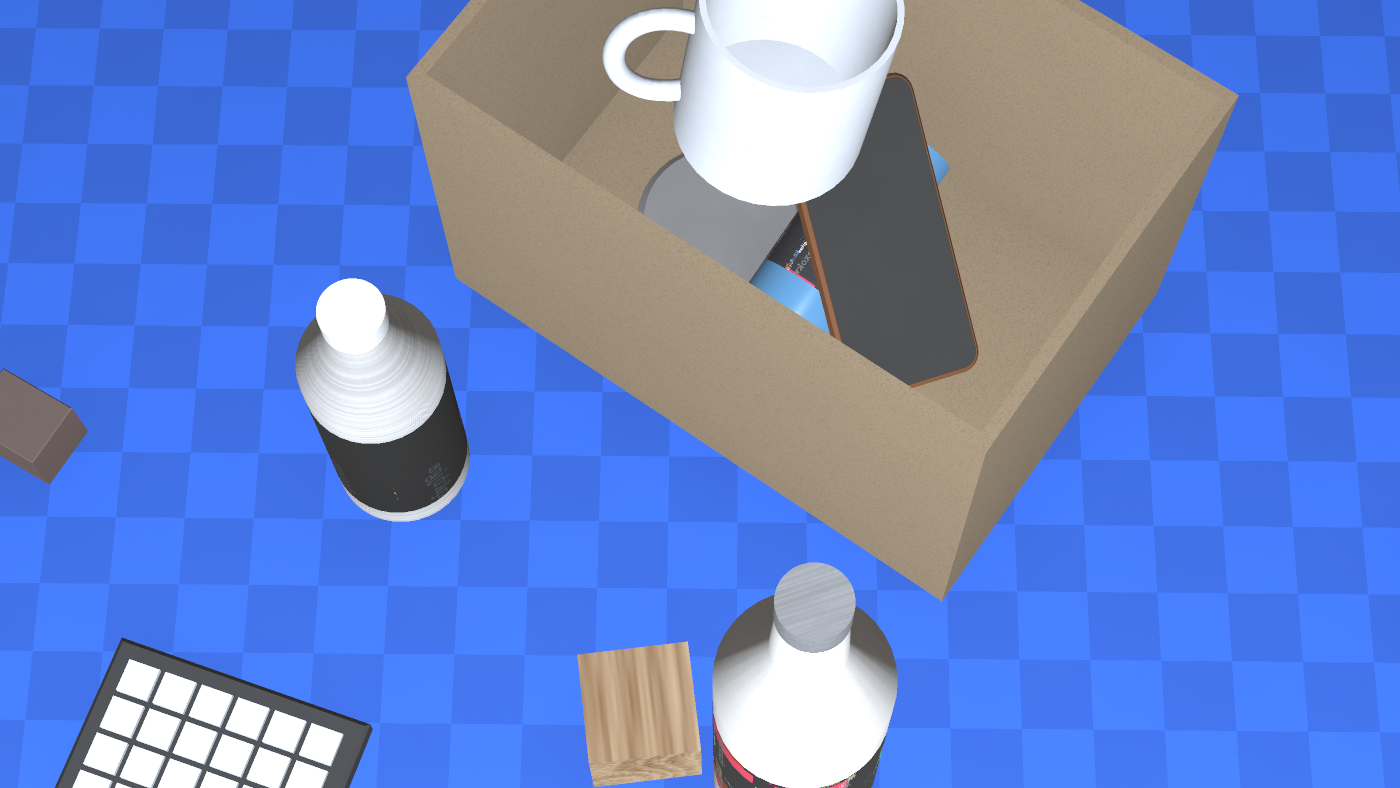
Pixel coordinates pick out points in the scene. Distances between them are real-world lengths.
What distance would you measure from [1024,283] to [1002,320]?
0.024m

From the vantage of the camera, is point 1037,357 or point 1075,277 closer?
point 1037,357

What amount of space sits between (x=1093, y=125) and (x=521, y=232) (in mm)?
271

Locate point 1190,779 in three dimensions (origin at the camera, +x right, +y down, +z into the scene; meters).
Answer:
(0.235, 0.184, 1.202)

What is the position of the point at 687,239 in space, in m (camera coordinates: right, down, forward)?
(-0.006, -0.078, 1.262)

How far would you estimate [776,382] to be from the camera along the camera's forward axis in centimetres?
111.8

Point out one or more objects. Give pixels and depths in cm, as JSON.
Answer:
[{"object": "block", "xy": [640, 714], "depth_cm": 116.2}]

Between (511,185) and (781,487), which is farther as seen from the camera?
(781,487)

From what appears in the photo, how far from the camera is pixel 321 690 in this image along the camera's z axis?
48.05 inches

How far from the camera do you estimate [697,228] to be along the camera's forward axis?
1.264m

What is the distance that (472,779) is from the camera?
120.4 centimetres

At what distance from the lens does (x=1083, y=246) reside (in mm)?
1283

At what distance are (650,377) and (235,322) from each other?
22.4 cm

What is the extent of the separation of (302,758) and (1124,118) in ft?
1.602

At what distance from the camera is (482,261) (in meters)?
1.244

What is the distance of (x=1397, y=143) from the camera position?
1320 mm

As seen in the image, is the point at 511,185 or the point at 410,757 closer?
the point at 511,185

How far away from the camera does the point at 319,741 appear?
1.194m
